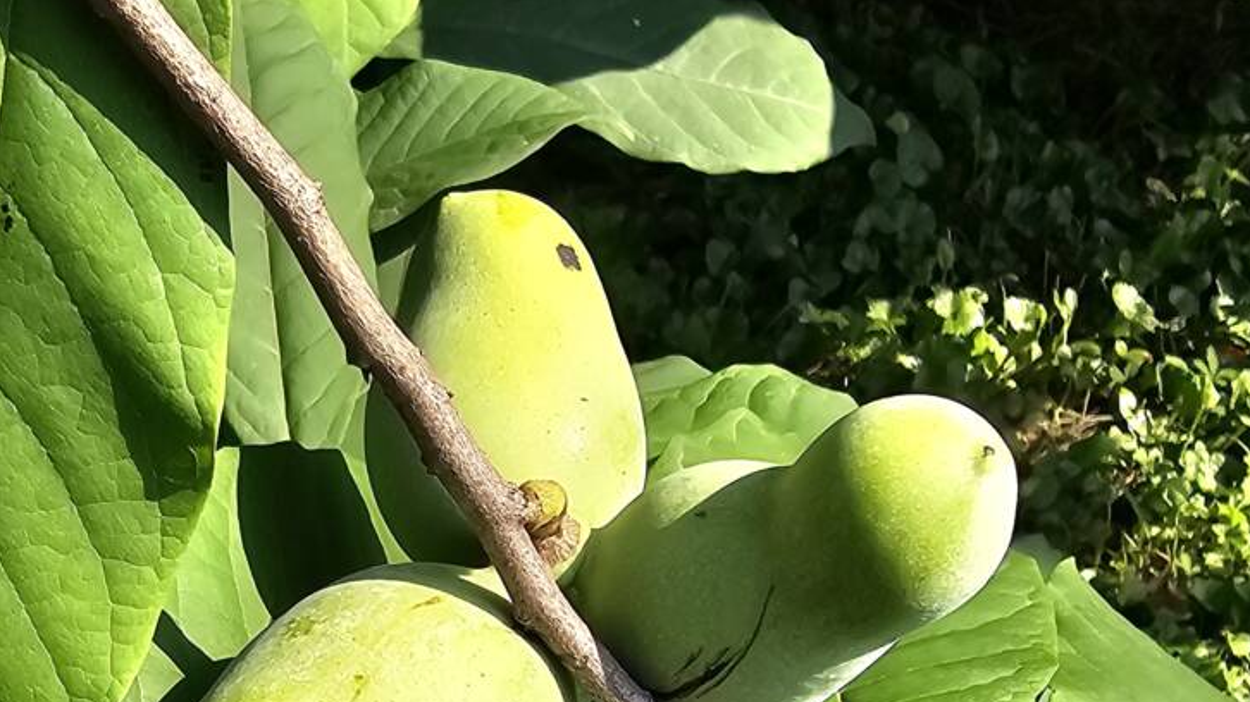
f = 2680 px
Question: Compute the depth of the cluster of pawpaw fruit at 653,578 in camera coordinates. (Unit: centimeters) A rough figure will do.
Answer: 52 centimeters

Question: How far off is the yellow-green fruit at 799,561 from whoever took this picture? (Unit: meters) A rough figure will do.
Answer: 0.48 meters

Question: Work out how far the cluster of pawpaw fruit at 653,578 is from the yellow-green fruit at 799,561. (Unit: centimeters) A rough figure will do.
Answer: 4 centimeters

